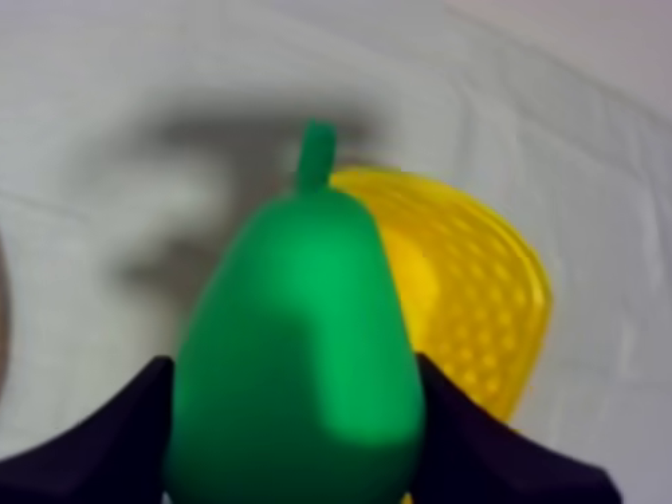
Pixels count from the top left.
(1) Can you estimate how far the spot at pixel 645,333 is from the spot at pixel 267,137?
a) 49.8 in b) 15.5 in c) 22.8 in d) 33.7 in
Solution: b)
(2) Note to self: check how much farther the spot at pixel 645,333 is from the camera than the spot at pixel 464,377.
a) 4.0 in b) 2.0 in
Solution: a)
(3) Give me the range from the camera to the spot at pixel 635,82.
a) 4.8 in b) 8.8 in c) 30.2 in d) 16.3 in
Solution: d)
(4) camera to the spot at pixel 107,327 distance pls
a) 6.9 in b) 12.9 in
Solution: b)
(5) Which is the far one, the spot at pixel 526,315 or the spot at pixel 561,170?
a) the spot at pixel 526,315 b) the spot at pixel 561,170
Solution: b)
(6) Can you tell how far the spot at pixel 267,137 is from the camera?
a) 27.7 in b) 55.0 in c) 109.2 in d) 13.9 in
Solution: d)
